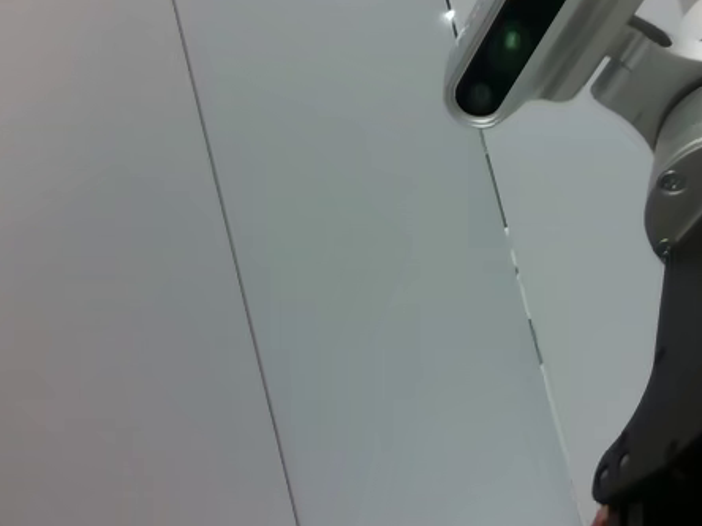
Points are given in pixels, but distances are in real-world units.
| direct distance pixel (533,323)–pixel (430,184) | 197 millimeters |
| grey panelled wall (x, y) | (127,158) |
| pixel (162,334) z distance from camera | 597 millimeters |
